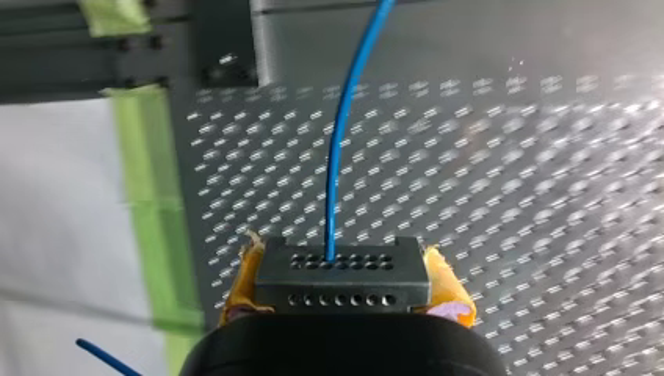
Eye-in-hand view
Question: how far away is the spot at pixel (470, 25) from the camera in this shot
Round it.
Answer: 29 centimeters.

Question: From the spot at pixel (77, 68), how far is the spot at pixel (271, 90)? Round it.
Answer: 17 centimeters.

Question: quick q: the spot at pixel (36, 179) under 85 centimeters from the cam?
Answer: Yes.

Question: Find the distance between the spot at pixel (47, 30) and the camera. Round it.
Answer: 38 centimeters.

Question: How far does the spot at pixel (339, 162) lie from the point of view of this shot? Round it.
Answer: 34 centimeters.

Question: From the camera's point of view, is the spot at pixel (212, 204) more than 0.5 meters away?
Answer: No.

